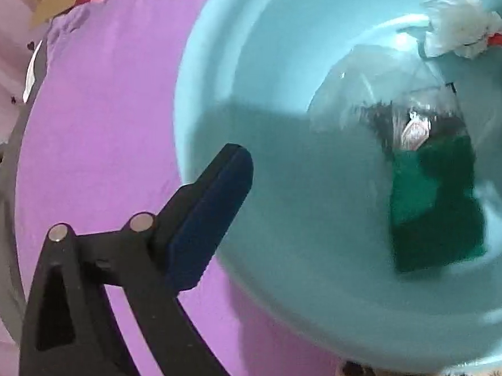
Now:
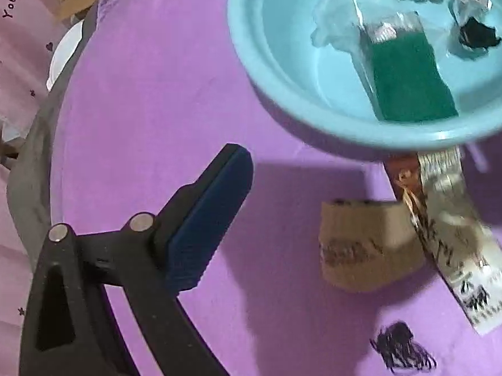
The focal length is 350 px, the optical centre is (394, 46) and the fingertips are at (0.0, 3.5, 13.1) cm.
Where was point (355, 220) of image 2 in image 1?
out of view
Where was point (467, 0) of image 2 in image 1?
out of view
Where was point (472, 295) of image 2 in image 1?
out of view
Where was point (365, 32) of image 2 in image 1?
[384, 123]
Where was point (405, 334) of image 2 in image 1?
out of view
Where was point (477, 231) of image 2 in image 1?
out of view
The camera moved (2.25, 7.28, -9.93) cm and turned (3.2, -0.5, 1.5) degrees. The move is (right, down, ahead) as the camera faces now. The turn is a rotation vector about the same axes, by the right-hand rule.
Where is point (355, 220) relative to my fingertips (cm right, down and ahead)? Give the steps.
Same point in image 1: out of view, so can't triangulate
Depth by eye ~ 19.7 cm
Right of the camera ~ -2.4 cm
Down from the camera ~ 10.8 cm
From the fingertips = (right, down, depth) - fingertips = (-2.4, 10.8, 19.7) - (0.0, 3.5, 13.1) = (-2.4, 7.3, 6.6) cm
If I closed now, would that point be between the fingertips? no
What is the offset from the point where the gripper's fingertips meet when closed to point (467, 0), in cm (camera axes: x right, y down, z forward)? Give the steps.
Same point in image 1: out of view, so can't triangulate
Depth by eye ~ 32.2 cm
Right of the camera ~ 6.9 cm
Down from the camera ~ -4.3 cm
From the fingertips = (right, down, depth) - fingertips = (6.9, -4.3, 32.2) - (0.0, 3.5, 13.1) = (6.9, -7.8, 19.1) cm
If I closed now, would that point be between the fingertips? no
